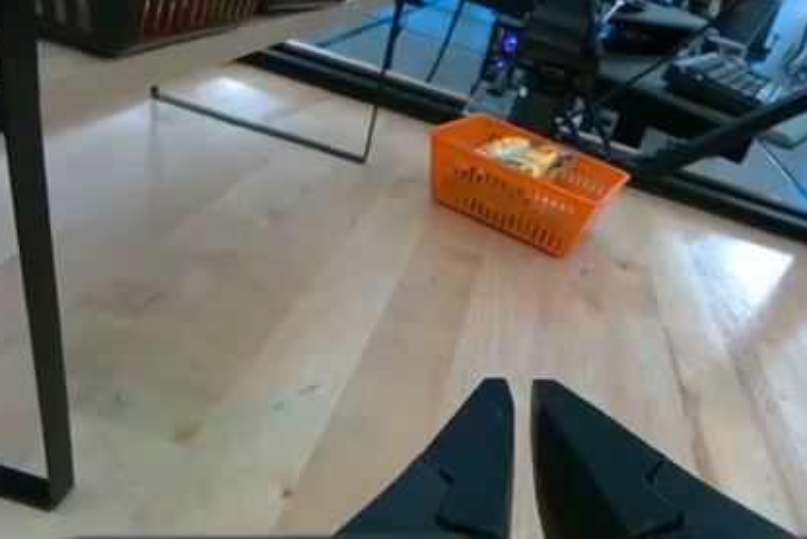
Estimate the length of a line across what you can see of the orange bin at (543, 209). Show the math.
Physical size ≈ 14.5 cm
Edges: (431, 147), (595, 215)
Size in pixels = √((595 - 431)² + (215 - 147)²) = 178 px
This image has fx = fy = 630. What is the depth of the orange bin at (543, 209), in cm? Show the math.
Depth = focal length × physical size / size in pixels = 630 × 14.5 / 178 = 51.3 cm
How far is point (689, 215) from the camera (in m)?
0.708
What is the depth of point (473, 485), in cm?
6.8
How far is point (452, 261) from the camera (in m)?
0.467
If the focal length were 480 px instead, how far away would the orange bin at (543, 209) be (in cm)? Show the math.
Depth = focal length × physical size / size in pixels = 480 × 14.5 / 178 = 39.1 cm
